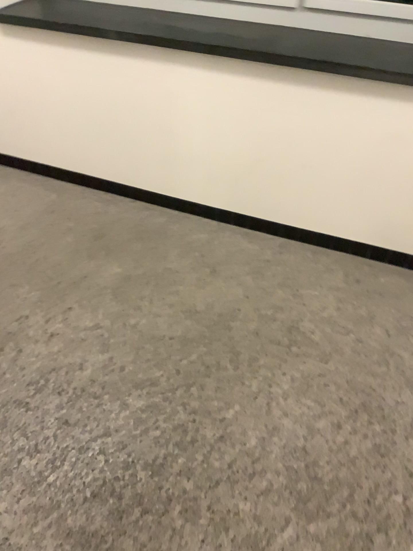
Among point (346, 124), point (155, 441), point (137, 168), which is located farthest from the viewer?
point (137, 168)

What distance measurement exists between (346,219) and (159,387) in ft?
4.28

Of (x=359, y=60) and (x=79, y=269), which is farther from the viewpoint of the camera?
(x=79, y=269)

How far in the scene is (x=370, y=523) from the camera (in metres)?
1.56

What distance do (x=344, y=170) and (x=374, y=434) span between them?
1227mm

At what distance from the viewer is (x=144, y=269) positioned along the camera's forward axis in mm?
2506

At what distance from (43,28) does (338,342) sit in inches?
88.9

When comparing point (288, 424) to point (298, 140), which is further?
point (298, 140)

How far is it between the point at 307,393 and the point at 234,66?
4.90 ft

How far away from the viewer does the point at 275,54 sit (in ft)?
7.04

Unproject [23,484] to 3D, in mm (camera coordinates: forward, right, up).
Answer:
(1645, -653, -769)

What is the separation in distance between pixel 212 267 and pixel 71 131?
3.96ft

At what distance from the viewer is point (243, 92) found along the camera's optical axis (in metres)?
2.20

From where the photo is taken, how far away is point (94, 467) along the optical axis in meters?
1.70

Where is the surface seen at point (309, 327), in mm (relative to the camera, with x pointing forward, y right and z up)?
(2207, 501, -277)

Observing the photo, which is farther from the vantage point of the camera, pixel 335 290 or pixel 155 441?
pixel 335 290

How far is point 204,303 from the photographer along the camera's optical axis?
91.3 inches

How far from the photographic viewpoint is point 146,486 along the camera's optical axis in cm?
164

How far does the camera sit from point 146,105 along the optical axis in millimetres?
2451

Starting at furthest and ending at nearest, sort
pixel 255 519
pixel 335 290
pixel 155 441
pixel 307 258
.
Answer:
1. pixel 307 258
2. pixel 335 290
3. pixel 155 441
4. pixel 255 519

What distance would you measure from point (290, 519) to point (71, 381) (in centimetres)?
103

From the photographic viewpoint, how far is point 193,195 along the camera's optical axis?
2713mm

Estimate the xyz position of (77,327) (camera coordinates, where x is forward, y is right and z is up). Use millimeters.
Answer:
(2193, -613, -275)
